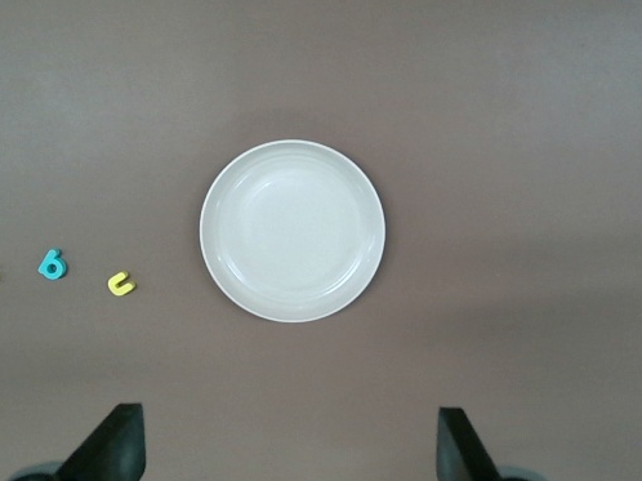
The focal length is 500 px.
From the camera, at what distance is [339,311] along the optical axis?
1.889 feet

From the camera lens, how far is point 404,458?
60.6 centimetres

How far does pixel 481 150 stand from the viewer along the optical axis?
0.545 m

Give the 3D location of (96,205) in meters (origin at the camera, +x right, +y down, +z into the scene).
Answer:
(-0.250, -0.039, 0.556)

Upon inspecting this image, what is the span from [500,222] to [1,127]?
559 millimetres

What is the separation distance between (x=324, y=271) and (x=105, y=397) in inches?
11.95

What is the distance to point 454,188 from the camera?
55.2 centimetres

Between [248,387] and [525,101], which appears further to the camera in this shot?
[248,387]

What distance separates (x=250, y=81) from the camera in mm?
533

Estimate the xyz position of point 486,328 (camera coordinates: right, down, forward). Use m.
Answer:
(0.193, 0.102, 0.578)

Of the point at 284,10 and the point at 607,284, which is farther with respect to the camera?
the point at 607,284

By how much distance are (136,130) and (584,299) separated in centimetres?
54.2

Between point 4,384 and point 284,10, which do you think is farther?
point 4,384

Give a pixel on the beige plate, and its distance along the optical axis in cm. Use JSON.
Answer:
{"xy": [293, 228], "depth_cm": 55.6}

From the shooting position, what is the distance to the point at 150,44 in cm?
52.7

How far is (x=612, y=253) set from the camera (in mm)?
564

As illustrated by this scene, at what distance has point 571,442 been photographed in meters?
0.601

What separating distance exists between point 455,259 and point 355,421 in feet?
0.745
